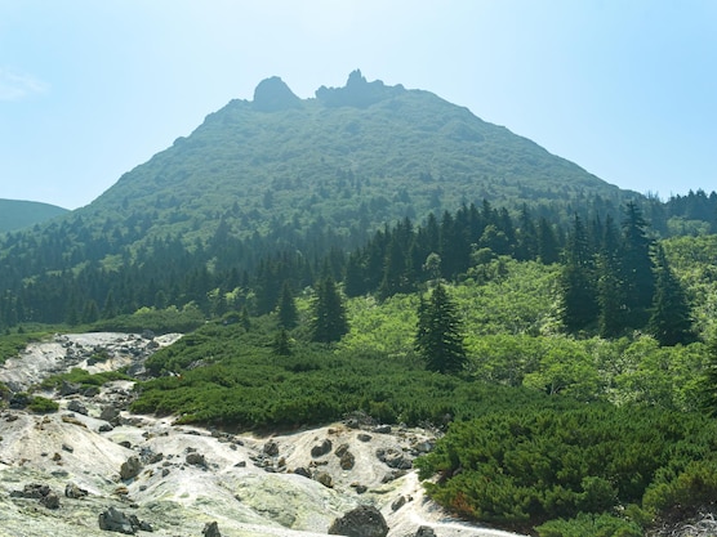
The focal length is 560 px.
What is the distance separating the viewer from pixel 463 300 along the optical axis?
210ft

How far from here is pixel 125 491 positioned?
63.4 ft

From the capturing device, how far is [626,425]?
669 inches

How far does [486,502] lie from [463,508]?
2.65 feet

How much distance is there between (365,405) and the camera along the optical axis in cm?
3003

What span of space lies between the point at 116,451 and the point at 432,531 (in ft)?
55.2

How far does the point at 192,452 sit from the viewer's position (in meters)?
23.6

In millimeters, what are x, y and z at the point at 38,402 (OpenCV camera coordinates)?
(-18255, 7652, 31815)

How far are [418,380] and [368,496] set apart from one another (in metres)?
17.3

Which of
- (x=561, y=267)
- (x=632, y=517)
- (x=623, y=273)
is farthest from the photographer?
(x=561, y=267)

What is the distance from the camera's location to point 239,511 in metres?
16.4

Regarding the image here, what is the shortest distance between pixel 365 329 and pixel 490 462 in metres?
47.3

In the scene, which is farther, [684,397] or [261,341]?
[261,341]

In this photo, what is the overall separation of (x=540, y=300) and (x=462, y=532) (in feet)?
161

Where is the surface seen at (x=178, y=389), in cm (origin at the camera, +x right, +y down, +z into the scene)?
(-1313, 886, 4068)

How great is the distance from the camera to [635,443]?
1537 cm

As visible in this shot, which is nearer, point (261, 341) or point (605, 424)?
point (605, 424)

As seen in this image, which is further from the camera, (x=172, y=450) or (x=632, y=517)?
(x=172, y=450)

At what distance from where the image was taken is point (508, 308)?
5836cm

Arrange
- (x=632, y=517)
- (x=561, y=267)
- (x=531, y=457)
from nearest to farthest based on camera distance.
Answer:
(x=632, y=517)
(x=531, y=457)
(x=561, y=267)

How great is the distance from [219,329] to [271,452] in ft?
170

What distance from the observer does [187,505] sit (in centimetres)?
1619

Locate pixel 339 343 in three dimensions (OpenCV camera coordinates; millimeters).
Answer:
(-2019, 8123, 60263)
